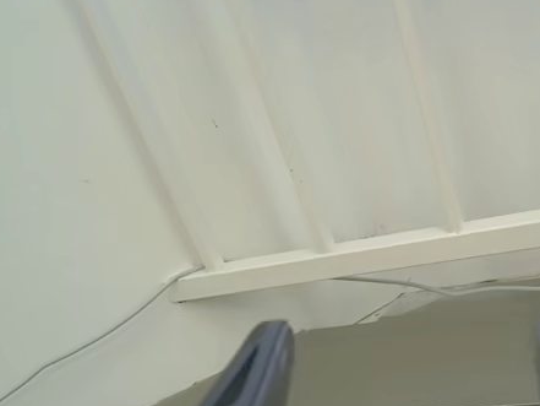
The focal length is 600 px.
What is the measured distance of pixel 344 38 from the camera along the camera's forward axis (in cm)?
89.9

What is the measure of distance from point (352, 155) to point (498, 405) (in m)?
0.467

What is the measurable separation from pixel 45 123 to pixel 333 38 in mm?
399

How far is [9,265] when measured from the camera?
834mm

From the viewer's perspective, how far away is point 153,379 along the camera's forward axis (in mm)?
922

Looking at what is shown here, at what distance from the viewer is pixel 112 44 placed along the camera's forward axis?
825 mm

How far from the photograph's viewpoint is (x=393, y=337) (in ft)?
2.808

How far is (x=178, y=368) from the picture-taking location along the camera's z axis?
0.934 meters

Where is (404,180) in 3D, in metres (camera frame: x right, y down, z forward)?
(0.212, -0.035, 0.940)

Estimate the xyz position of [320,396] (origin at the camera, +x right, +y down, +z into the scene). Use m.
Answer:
(0.065, 0.260, 0.783)

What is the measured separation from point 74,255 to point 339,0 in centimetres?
50.3

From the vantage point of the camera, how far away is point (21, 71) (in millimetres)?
816

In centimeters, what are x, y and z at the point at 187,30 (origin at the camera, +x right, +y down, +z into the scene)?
(-10.2, -22.5, 87.1)

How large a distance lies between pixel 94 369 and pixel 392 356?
1.384ft

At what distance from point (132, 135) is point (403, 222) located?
42.1 cm

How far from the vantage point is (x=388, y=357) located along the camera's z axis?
80.9cm

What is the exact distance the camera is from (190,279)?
35.03 inches

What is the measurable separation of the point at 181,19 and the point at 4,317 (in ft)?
1.483
